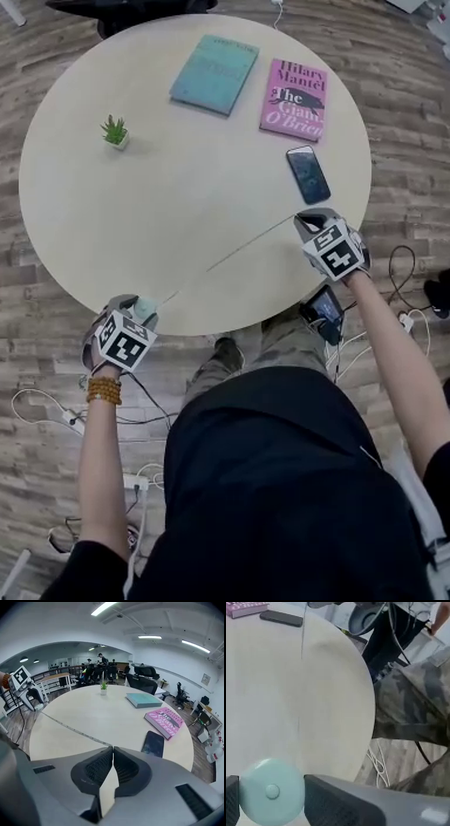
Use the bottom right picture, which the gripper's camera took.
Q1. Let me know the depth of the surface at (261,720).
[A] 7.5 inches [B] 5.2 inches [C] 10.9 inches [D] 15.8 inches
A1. [A]

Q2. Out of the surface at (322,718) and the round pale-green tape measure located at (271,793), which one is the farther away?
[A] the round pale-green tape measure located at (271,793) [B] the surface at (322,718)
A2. [B]

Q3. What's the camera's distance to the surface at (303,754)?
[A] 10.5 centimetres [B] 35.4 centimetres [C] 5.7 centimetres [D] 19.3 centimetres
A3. [D]

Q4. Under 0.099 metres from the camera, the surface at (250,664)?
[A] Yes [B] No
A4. [B]

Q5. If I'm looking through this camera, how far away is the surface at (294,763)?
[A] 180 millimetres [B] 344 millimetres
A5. [A]

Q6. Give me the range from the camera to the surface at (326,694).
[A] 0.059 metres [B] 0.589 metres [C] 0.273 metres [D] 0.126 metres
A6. [C]

